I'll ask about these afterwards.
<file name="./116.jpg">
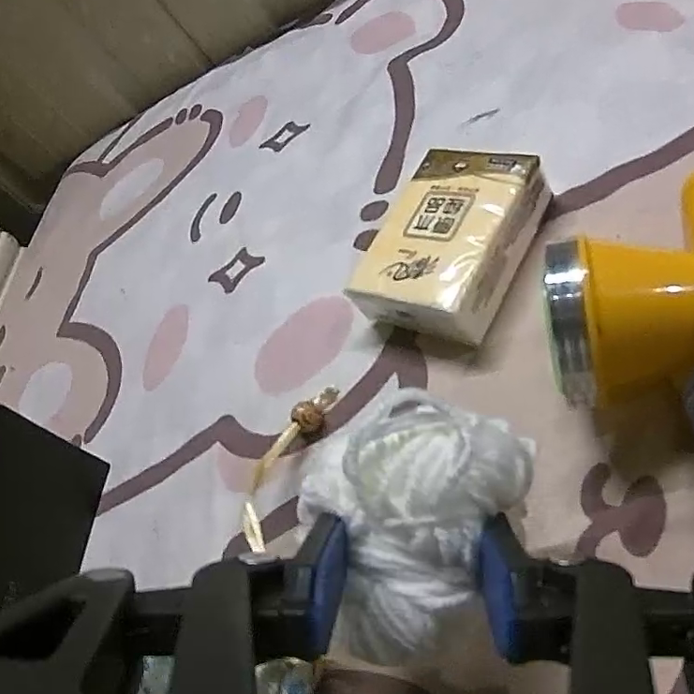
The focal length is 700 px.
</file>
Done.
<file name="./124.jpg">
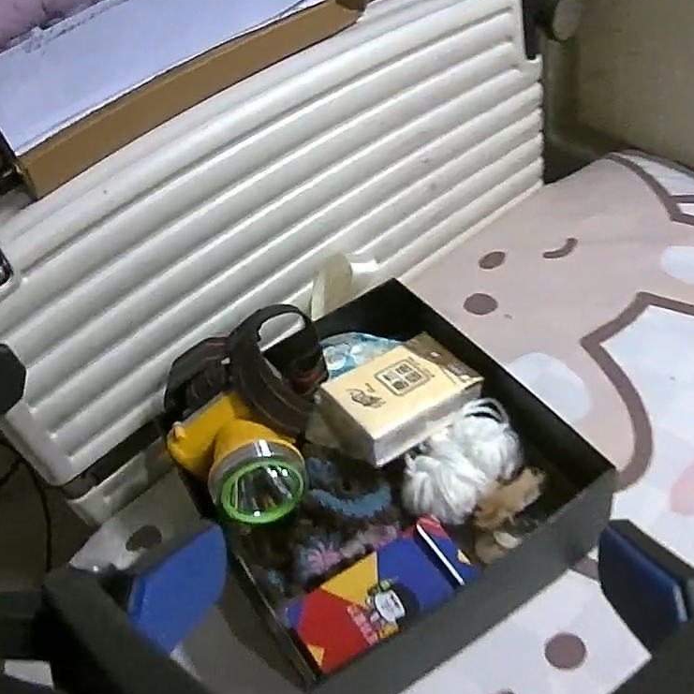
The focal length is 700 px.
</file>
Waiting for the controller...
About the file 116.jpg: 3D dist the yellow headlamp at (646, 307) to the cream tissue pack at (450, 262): 8.7 centimeters
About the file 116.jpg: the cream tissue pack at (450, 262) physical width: 5.6 centimeters
